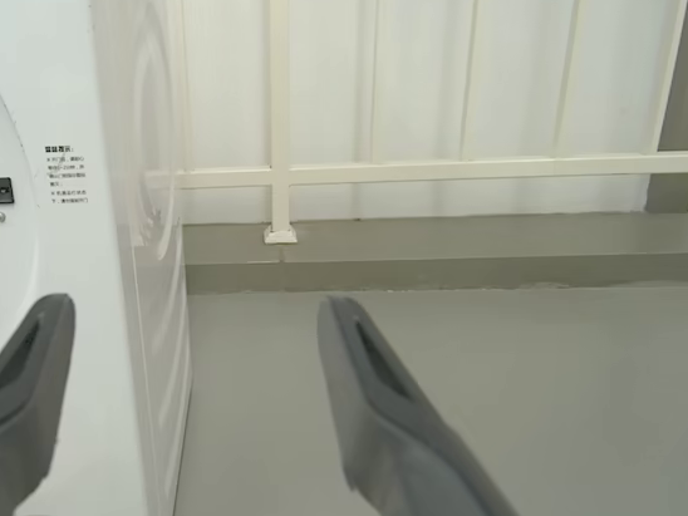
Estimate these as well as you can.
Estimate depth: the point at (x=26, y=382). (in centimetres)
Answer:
The camera is 7.8 centimetres from the point at (x=26, y=382).
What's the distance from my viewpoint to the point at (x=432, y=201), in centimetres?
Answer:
Roughly 167.0 centimetres.
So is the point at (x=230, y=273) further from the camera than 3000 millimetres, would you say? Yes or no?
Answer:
no
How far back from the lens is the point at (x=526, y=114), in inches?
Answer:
61.2 inches.
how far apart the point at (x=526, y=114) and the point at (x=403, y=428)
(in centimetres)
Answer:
Somewhere around 156.2 centimetres.
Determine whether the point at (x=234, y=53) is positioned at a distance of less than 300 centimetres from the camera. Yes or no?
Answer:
yes
